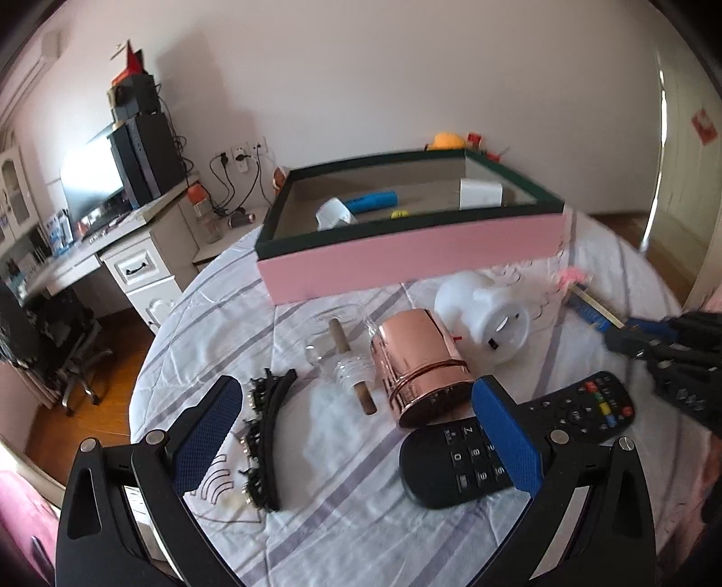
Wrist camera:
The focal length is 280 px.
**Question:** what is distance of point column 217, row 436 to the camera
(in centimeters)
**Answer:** Its depth is about 8.1 cm.

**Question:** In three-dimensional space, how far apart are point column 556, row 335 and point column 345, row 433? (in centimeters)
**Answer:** ~15.7 cm

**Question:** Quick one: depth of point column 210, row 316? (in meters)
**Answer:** Looks like 0.234 m.

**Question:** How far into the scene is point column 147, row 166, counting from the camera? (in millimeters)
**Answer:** Its depth is about 763 mm.

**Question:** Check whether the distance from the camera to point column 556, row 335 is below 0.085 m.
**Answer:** no

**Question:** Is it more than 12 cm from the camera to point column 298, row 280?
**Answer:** yes

